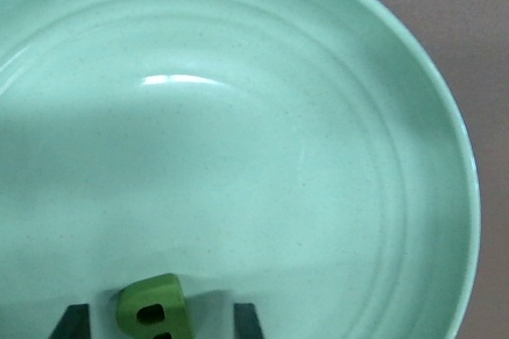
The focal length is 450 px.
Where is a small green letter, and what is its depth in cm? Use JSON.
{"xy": [153, 313], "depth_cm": 15.8}
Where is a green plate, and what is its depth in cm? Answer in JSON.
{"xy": [185, 101], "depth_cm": 15.2}
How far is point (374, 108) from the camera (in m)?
0.153
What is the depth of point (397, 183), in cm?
15.9
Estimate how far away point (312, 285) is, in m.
0.169
